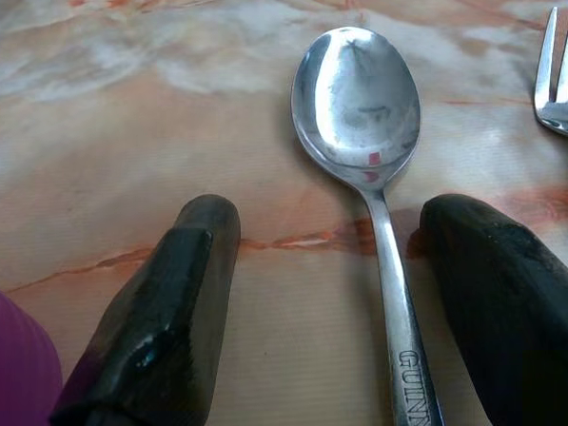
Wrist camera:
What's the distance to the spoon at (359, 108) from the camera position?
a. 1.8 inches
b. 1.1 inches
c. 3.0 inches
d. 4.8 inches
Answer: d
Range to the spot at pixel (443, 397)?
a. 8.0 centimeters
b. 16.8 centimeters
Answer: a
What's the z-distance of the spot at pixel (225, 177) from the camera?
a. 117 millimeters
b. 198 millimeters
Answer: a
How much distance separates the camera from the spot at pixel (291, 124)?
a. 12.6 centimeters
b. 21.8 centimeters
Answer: a
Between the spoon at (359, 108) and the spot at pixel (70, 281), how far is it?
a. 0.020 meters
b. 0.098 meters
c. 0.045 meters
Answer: b
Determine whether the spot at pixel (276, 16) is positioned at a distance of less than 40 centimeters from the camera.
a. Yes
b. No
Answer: a
